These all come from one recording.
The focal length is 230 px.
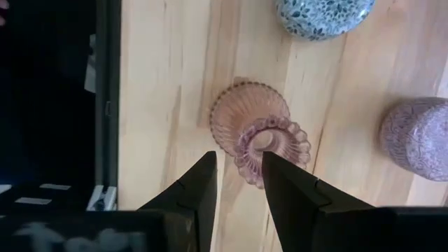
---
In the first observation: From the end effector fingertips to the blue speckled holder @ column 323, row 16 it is 0.119 m.
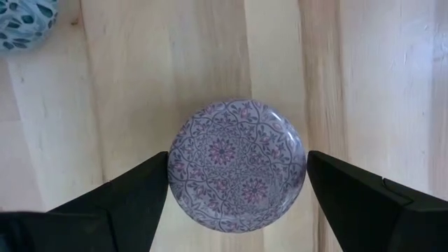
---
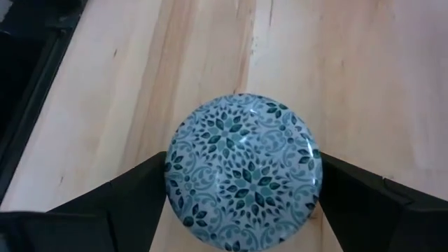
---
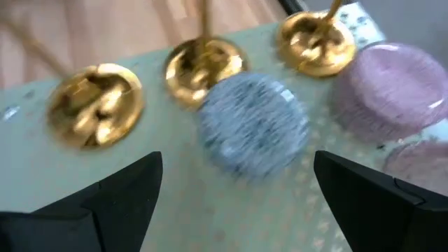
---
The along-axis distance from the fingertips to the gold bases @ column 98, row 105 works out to 0.057 m.
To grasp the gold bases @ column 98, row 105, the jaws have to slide left.
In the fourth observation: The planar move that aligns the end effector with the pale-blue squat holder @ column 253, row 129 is 0.005 m right and 0.010 m up.
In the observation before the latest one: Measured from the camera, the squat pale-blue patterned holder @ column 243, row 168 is 0.091 m away.
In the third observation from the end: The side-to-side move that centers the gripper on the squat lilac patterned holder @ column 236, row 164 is 0.005 m left.
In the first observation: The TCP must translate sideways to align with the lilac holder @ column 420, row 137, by 0.133 m right.
